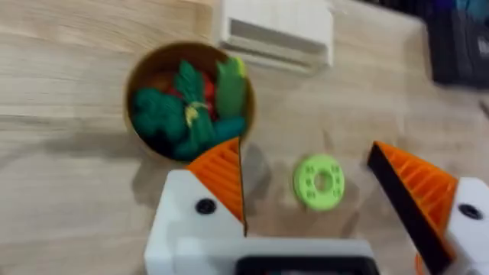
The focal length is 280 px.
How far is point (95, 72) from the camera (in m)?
0.343
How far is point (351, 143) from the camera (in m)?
0.497
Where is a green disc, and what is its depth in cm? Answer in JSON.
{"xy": [318, 169], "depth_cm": 43.7}
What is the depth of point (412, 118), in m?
0.571
